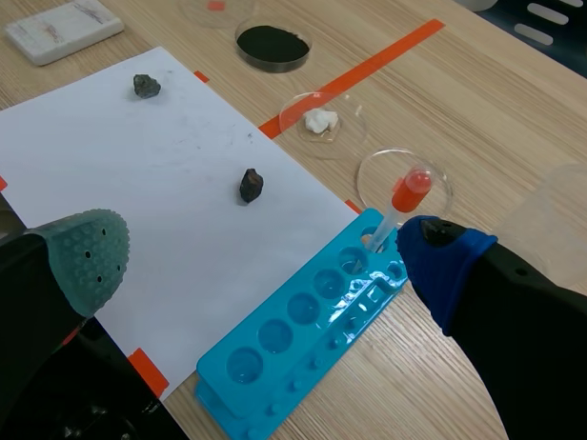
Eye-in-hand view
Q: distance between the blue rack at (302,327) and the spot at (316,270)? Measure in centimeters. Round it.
4 centimetres.
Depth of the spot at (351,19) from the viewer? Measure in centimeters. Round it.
48 centimetres.
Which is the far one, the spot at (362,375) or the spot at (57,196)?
The spot at (57,196).
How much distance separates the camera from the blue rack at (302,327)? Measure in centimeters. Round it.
26 centimetres.
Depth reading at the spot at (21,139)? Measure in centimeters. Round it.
33 centimetres.
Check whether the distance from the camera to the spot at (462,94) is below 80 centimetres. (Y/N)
Y.
